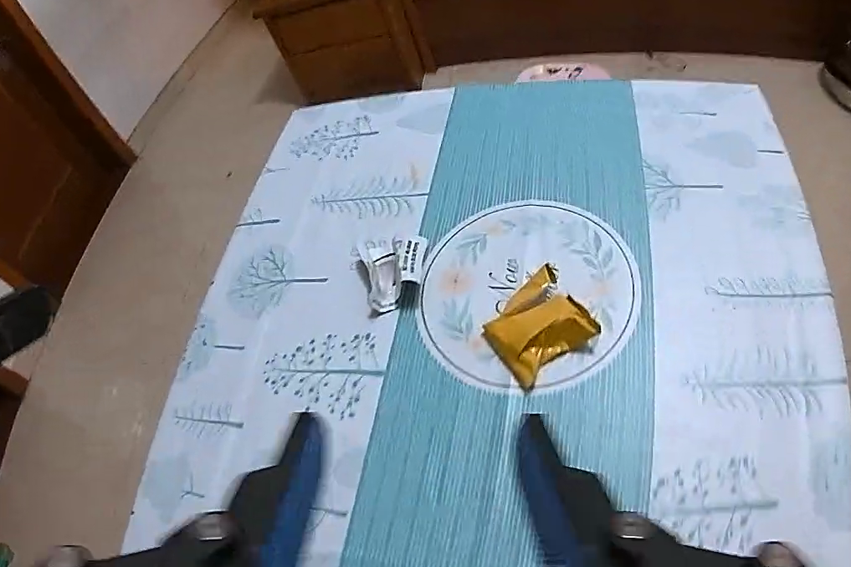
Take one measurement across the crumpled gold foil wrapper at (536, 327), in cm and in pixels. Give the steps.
True size ≈ 8.0 cm
Edges: (498, 358), (574, 298)
Size in pixels = √((574 - 498)² + (358 - 298)²) = 97 px
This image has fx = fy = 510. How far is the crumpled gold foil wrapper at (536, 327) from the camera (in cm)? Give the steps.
Distance = focal length · true size / size in pixels = 510 · 8.0 / 97 = 42.1 cm
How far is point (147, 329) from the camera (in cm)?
149.5
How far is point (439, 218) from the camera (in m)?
0.510
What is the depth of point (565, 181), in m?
0.492
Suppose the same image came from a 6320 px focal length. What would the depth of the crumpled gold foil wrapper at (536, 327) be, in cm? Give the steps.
Distance = focal length · true size / size in pixels = 6320 · 8.0 / 97 = 521.2 cm
